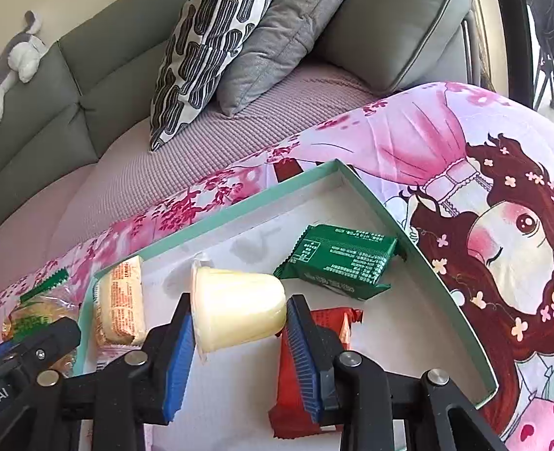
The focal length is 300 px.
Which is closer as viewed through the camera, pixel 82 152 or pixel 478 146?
pixel 478 146

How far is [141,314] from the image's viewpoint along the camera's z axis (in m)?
0.24

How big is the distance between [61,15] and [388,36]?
1.27 meters

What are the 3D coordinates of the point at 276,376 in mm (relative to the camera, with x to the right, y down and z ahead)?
(2, 97, 176)

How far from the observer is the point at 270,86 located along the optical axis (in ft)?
1.62

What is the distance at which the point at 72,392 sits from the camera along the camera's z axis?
5.8cm

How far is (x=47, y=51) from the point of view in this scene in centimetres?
76.4

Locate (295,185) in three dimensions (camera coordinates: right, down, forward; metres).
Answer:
(0.017, -0.036, 0.273)

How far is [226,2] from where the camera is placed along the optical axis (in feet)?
1.15

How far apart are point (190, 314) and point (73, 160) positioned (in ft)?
3.47

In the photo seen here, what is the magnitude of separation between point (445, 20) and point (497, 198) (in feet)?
1.06

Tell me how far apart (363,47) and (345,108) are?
0.380 ft

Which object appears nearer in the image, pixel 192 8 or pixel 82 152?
pixel 192 8

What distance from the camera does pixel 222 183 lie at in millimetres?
357

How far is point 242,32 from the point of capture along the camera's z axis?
415 mm

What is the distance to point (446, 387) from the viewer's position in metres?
0.06

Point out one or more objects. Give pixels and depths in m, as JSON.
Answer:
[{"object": "red packet", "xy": [287, 391], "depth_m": 0.141}, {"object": "pale jelly cup", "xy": [239, 308], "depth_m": 0.108}, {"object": "green wafer pack", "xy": [336, 261], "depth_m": 0.191}]

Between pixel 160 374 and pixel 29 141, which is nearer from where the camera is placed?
pixel 160 374
